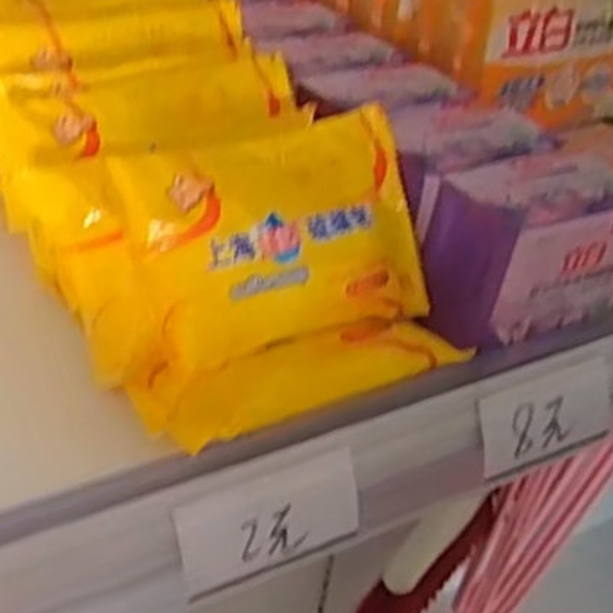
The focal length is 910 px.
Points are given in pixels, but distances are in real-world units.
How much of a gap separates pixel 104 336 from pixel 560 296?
0.171m

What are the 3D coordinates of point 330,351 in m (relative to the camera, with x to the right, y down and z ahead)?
(0.008, 0.016, 0.319)

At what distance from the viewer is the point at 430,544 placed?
0.908 meters

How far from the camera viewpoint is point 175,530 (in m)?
0.295

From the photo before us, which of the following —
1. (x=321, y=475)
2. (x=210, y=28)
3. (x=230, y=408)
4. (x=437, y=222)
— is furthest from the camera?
(x=210, y=28)

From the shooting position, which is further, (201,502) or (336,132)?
(336,132)

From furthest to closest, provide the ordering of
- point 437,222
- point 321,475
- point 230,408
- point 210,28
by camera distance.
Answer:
1. point 210,28
2. point 437,222
3. point 321,475
4. point 230,408

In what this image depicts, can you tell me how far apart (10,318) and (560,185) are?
274 millimetres

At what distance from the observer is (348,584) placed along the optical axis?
3.607 ft

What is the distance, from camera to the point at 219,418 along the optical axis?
287 mm

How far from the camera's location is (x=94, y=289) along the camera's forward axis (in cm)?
30.9

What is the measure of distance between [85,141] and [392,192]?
0.373 ft

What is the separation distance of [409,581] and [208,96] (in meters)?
0.689

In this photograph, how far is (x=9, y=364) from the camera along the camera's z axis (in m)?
0.463

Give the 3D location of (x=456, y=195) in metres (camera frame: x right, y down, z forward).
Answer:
(0.056, -0.041, 0.347)

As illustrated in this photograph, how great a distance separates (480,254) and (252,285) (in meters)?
0.093

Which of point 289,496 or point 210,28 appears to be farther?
point 210,28

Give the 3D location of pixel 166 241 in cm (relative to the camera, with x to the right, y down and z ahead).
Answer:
(-4.4, -2.0, 29.1)

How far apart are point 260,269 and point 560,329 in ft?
0.444

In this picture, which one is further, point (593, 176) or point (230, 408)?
point (593, 176)

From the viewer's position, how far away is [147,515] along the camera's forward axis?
0.289 metres

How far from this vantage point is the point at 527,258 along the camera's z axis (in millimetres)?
331

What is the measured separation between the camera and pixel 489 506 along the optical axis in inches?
40.84
